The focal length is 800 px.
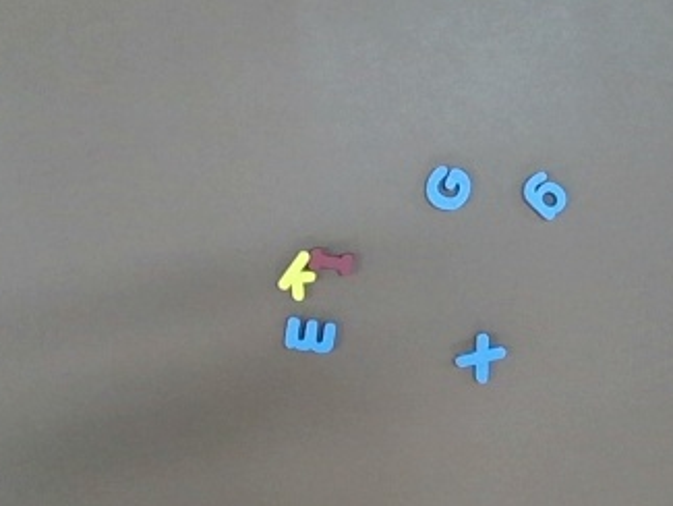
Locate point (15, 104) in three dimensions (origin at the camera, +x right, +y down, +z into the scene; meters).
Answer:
(-0.236, -0.109, 0.588)

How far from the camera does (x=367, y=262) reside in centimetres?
59.5

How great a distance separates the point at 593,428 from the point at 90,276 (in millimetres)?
397

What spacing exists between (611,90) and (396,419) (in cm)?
28.9

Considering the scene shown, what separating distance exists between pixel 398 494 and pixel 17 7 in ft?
1.510

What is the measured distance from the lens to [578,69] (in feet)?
1.877

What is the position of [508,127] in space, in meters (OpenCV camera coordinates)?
(0.124, -0.090, 0.579)

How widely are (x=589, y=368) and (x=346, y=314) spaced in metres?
0.186

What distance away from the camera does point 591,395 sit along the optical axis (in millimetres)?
602

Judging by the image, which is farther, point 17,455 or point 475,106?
point 17,455

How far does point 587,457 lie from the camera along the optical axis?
60.9 centimetres

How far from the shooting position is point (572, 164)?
58.1cm

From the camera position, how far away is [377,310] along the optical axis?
23.59 inches

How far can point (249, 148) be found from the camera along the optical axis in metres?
0.587

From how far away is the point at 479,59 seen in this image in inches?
22.58

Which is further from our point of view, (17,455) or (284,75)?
(17,455)

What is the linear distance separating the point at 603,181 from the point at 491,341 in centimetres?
14.2

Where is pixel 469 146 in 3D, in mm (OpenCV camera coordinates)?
(96, -77, 581)

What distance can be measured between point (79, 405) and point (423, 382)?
26.5 centimetres

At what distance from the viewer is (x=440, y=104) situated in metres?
0.578
